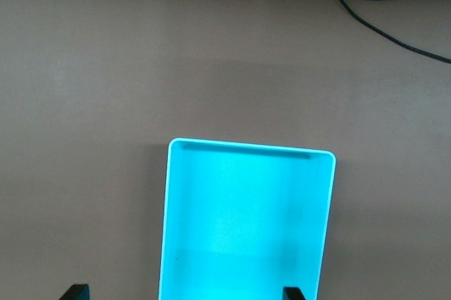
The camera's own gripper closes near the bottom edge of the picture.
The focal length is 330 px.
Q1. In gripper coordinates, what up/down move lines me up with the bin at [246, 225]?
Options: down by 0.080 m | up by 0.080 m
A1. down by 0.080 m

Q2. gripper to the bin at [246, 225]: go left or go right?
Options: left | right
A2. right

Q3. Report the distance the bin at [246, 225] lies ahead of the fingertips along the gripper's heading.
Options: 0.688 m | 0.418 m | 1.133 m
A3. 0.418 m

